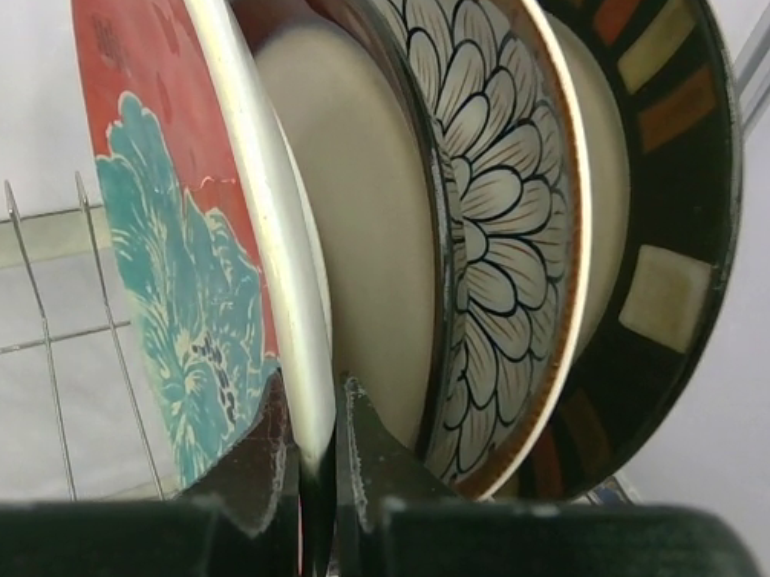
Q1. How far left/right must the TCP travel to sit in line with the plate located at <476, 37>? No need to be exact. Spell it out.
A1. five centimetres right

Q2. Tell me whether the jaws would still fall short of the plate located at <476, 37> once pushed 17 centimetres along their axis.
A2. no

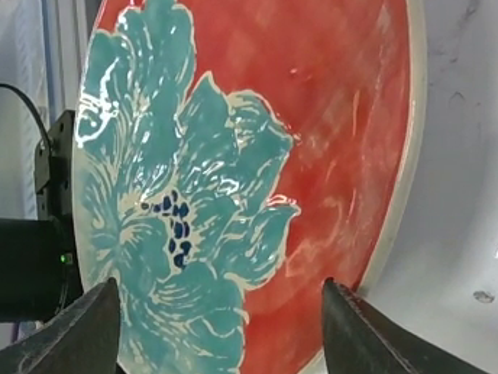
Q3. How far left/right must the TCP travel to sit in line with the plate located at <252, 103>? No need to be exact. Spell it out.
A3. one centimetre right

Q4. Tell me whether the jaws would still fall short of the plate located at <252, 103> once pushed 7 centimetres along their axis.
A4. yes

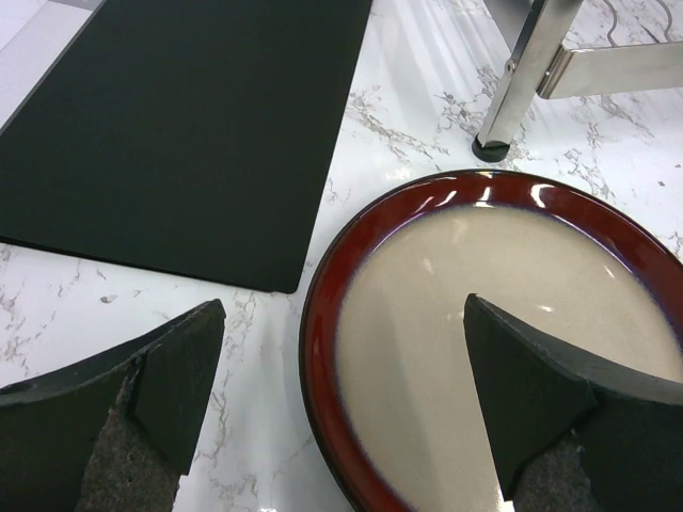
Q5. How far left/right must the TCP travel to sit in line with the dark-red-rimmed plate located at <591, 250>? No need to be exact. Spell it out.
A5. fourteen centimetres right

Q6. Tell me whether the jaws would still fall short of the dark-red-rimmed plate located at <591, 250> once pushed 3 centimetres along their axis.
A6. yes

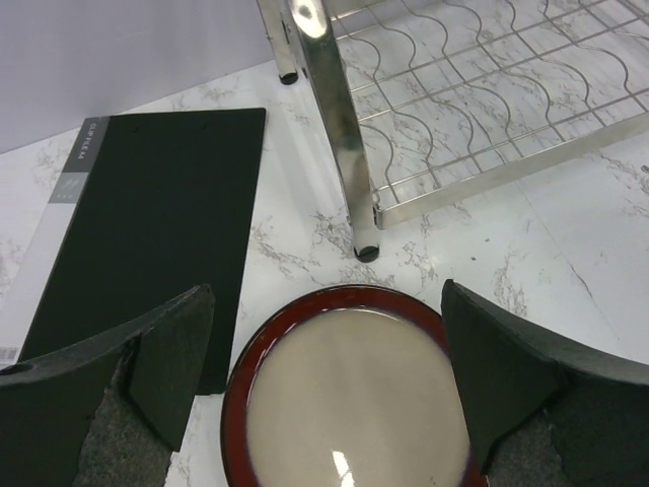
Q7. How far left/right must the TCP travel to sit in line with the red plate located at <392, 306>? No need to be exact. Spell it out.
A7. five centimetres right

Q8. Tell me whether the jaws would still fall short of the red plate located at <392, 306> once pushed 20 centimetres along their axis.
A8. no

